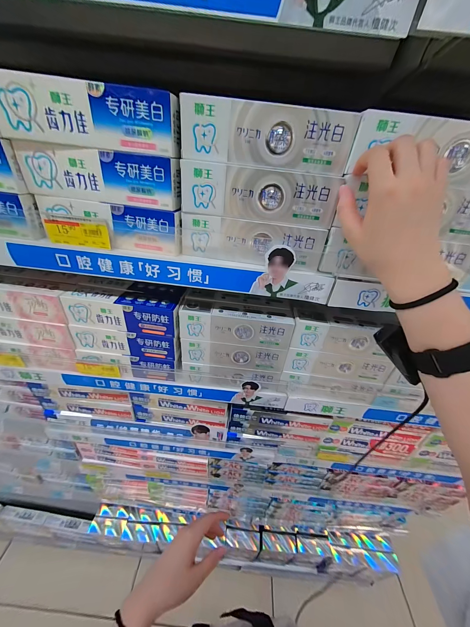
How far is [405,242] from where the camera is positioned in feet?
0.700

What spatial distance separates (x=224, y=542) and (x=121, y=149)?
1.242 metres

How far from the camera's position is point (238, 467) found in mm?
689

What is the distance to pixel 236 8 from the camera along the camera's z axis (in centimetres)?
19.1

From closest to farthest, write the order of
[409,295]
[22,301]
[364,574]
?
[409,295] < [22,301] < [364,574]

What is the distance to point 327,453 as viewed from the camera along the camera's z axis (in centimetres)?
59.0

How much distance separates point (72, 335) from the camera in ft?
1.346

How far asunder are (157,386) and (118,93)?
433mm

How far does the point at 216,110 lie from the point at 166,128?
0.186 ft

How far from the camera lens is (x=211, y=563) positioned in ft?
1.110

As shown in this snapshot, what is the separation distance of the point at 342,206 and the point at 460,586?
0.358 metres

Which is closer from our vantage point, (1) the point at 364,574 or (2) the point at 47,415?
(2) the point at 47,415

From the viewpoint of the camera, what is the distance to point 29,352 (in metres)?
0.439

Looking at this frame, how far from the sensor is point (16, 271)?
40.9 centimetres

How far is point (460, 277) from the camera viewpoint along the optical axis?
0.301 m

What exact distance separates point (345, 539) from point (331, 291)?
1151 millimetres

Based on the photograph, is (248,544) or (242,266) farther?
(248,544)

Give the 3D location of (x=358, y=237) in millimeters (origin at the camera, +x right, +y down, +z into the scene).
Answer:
(129, -79, 240)

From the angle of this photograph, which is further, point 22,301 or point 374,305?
point 22,301

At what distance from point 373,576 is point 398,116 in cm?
138.0

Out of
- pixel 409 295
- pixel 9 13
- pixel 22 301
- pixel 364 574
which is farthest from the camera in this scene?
pixel 364 574

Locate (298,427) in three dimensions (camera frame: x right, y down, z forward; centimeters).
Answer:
(14.7, 26.2, 53.1)

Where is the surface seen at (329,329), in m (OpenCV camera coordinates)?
(0.152, 0.026, 0.370)
